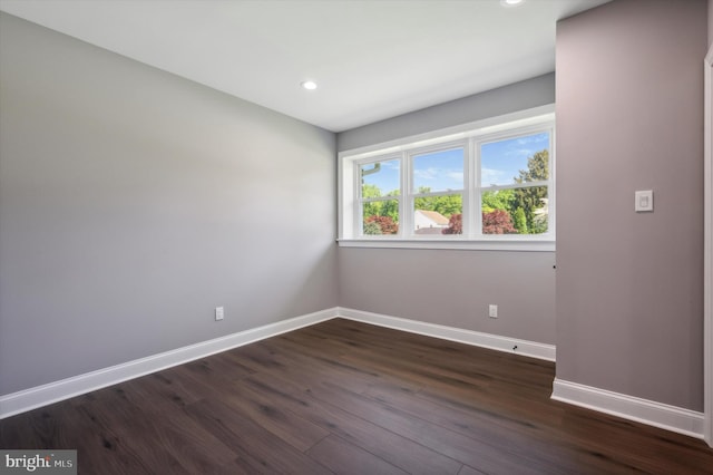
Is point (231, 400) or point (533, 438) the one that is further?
point (231, 400)

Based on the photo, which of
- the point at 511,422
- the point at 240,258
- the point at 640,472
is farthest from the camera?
the point at 240,258

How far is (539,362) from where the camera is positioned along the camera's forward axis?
9.23 ft

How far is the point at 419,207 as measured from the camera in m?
3.94

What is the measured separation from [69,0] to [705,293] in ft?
13.0

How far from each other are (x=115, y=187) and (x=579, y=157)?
10.9 ft

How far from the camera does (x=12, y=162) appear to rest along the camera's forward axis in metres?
2.08

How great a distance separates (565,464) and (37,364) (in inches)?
126

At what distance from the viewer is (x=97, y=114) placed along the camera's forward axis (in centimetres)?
242

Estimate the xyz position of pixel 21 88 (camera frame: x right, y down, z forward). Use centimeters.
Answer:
(-217, -96, 211)

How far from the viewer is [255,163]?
11.5 ft

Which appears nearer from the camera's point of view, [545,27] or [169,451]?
[169,451]

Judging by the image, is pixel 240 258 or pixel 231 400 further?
pixel 240 258

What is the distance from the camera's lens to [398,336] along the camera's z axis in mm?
3611

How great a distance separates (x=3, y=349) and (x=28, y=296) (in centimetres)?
34

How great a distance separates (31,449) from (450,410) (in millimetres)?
2336

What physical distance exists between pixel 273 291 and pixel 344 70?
2.37 m

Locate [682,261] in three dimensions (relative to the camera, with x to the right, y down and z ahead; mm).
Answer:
(1815, 133, 1820)

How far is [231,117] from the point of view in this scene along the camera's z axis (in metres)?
3.26

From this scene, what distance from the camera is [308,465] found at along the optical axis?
1601 millimetres

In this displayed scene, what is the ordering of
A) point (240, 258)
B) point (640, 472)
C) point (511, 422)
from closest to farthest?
point (640, 472) < point (511, 422) < point (240, 258)

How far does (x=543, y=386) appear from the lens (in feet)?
7.80

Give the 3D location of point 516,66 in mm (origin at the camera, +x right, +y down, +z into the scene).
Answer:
(1343, -1436, 2744)
